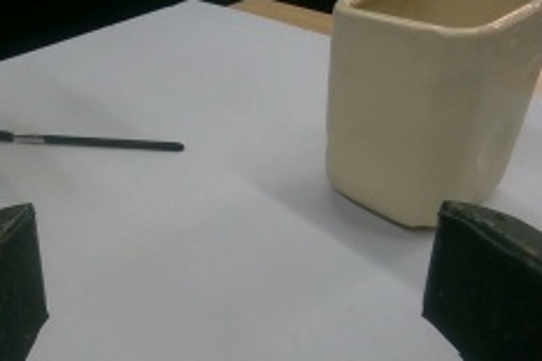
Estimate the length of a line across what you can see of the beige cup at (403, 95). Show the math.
Real size ≈ 9.9 cm
Opposite edges: (329, 87), (526, 109)
Apparent size = sqrt((526 - 329)^2 + (109 - 87)^2) = 198 px
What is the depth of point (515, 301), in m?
0.079
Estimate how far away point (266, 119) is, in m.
0.391
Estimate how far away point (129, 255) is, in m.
0.288
